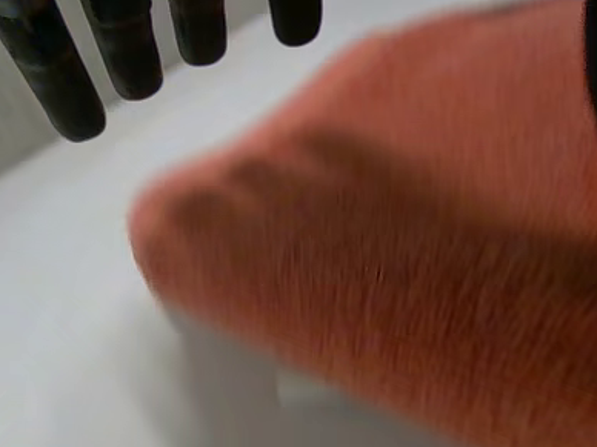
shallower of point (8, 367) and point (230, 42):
point (8, 367)
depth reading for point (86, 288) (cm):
30.4
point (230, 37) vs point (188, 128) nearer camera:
point (188, 128)
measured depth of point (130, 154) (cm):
47.2
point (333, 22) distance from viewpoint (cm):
54.9
